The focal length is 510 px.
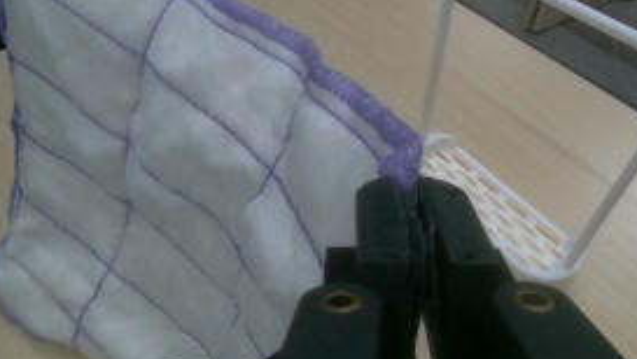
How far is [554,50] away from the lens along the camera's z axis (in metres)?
1.694

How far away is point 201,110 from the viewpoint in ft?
0.601

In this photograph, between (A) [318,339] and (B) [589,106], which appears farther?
(B) [589,106]

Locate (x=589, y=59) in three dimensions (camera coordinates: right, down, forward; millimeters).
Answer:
(926, -411, 1664)

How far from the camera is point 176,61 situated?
18.4 centimetres

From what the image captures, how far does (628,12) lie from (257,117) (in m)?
2.207

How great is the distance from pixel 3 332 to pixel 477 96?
1.468 ft

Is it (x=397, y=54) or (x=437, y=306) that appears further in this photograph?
(x=397, y=54)

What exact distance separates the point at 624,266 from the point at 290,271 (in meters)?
0.327

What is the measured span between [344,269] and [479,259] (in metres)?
0.022

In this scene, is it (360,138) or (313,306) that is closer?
(313,306)

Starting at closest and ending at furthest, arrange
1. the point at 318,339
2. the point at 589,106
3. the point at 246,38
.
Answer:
the point at 318,339 < the point at 246,38 < the point at 589,106

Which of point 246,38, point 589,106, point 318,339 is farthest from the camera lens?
point 589,106

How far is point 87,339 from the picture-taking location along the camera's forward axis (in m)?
0.292

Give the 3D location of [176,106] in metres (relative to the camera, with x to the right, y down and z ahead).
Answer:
(-0.051, -0.026, 0.188)

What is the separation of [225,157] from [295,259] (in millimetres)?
45

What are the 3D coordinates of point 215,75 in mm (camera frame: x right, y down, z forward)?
(-35, -36, 180)

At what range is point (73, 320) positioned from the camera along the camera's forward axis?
0.295 metres

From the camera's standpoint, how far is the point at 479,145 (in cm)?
46.7

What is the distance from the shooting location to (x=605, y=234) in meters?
0.399

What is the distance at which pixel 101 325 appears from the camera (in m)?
0.284

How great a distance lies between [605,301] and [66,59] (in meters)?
0.371

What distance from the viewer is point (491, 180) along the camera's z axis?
1.360 ft
